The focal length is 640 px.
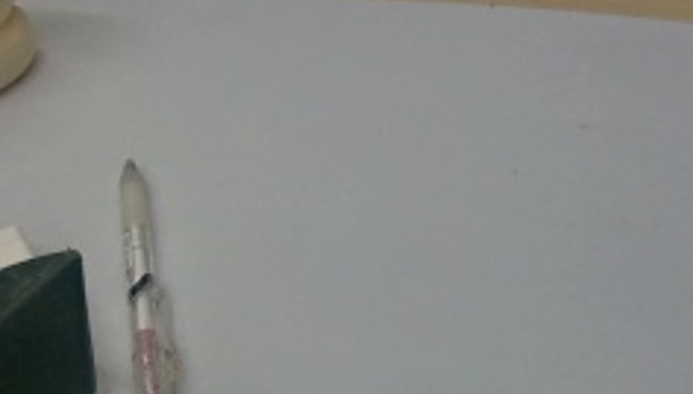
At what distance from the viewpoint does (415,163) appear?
0.302 meters

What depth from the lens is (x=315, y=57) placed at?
38.3 cm

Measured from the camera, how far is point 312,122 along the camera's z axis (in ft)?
1.090

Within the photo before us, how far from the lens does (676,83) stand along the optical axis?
33.7cm

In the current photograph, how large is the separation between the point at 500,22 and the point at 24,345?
376 mm

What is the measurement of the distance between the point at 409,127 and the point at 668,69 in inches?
5.78

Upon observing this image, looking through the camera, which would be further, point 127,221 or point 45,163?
point 45,163

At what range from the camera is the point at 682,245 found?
25.1cm

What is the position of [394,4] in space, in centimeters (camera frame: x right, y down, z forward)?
(3.2, -12.6, 42.9)

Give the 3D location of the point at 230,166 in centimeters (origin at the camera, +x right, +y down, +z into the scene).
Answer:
(-5.6, -1.5, 30.9)

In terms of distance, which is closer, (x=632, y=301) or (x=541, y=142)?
(x=632, y=301)

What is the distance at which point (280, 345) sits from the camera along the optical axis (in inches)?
8.95

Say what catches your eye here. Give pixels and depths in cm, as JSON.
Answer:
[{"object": "white eraser", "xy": [1, 245], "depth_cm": 25.0}]

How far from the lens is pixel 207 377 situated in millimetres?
219

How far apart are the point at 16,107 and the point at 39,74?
36 millimetres

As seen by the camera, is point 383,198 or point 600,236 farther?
point 383,198

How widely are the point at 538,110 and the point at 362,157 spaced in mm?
95

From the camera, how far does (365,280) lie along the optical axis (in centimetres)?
24.8
